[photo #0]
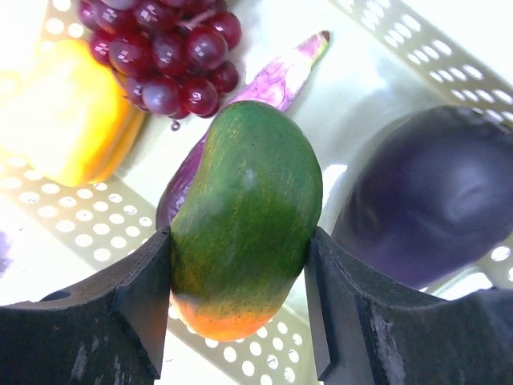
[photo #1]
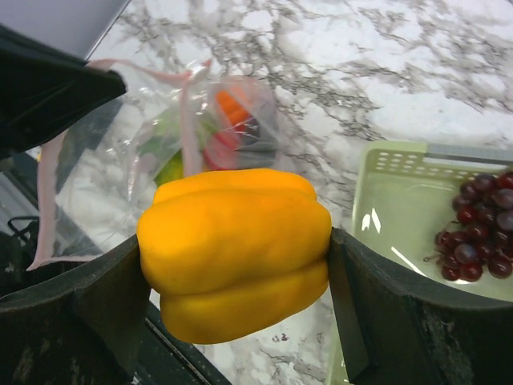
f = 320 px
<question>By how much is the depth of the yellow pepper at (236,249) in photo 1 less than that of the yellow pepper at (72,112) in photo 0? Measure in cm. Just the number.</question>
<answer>6.6</answer>
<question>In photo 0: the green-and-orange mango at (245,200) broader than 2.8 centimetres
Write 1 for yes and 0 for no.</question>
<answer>1</answer>
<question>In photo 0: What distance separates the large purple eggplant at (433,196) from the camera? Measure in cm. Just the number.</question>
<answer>13.3</answer>
